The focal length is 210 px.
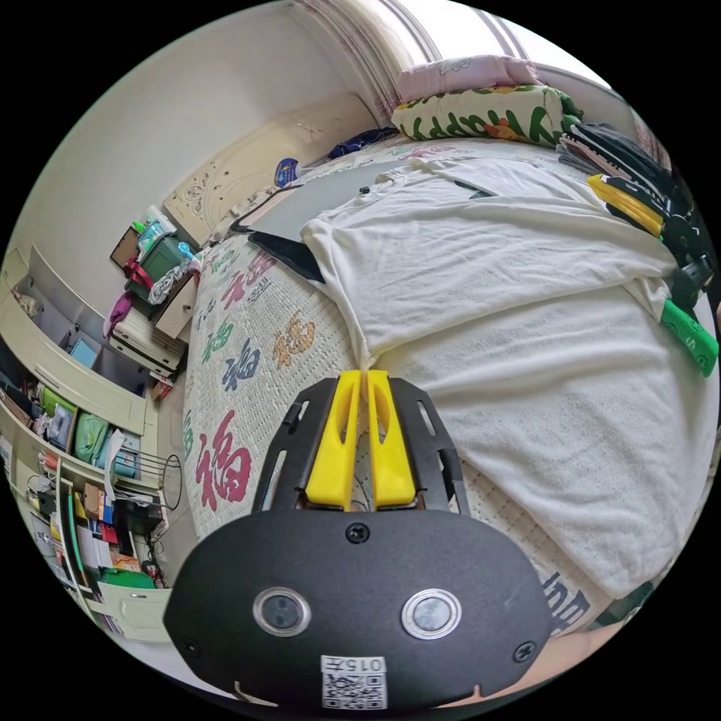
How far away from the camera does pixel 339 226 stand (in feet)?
1.202

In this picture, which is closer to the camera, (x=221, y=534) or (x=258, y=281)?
(x=221, y=534)

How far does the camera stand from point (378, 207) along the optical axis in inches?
13.50

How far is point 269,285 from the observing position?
15.55 inches

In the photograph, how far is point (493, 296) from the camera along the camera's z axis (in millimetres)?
174

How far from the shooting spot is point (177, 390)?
1672mm

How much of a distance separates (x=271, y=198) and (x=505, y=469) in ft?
6.202

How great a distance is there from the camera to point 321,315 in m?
0.275

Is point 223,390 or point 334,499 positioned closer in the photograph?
point 334,499

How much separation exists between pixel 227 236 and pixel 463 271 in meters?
1.729

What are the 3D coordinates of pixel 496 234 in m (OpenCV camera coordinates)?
(0.169, -0.169, 0.204)

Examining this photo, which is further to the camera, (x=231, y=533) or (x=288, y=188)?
(x=288, y=188)

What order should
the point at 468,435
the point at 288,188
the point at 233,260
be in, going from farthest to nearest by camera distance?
the point at 288,188, the point at 233,260, the point at 468,435

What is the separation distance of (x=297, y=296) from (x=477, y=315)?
267 millimetres

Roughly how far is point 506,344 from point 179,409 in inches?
93.02

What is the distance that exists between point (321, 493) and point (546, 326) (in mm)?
207

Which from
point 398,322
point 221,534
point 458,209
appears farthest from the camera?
point 458,209

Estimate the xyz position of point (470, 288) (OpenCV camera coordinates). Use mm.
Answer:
(108, -79, 188)

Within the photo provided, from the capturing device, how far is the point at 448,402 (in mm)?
162

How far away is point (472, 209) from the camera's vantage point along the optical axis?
23.5 cm

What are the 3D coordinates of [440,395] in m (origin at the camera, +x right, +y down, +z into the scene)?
(0.063, 0.023, 0.166)

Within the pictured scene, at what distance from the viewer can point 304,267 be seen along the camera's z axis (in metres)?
0.345

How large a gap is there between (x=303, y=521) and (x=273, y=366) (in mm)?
259
